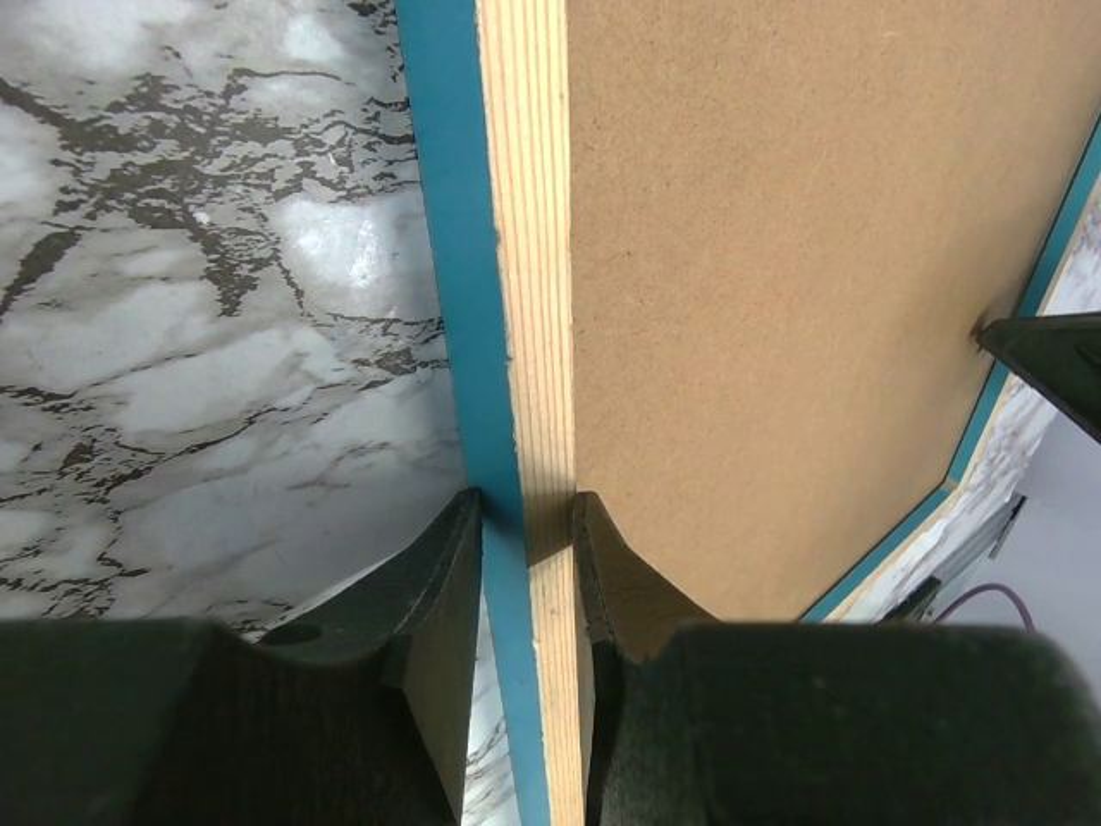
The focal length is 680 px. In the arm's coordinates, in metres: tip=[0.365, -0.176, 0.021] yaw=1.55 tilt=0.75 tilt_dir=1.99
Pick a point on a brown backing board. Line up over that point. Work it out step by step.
Brown backing board: pixel (816, 184)
Spot straight below the gripper: (525, 506)
Error right in the picture ≈ 0.101 m
Error up in the picture ≈ 0.052 m
Picture right, in the arm's axes = (cos(yaw), sin(yaw)) = (cos(1.55), sin(1.55)) = (0.021, 1.000)
Picture up, in the arm's axes = (-sin(yaw), cos(yaw)) = (-1.000, 0.021)
Move = error right * picture right + error up * picture up = 0.101 * (0.021, 1.000) + 0.052 * (-1.000, 0.021) = (-0.050, 0.102) m
Goal = tip + move = (0.365, -0.176) + (-0.050, 0.102) = (0.315, -0.074) m
Length of the move = sqrt((-0.050)^2 + 0.102^2) = 0.114 m
Lined up to begin with (within 0.02 m)? 0.114 >= 0.02, so no
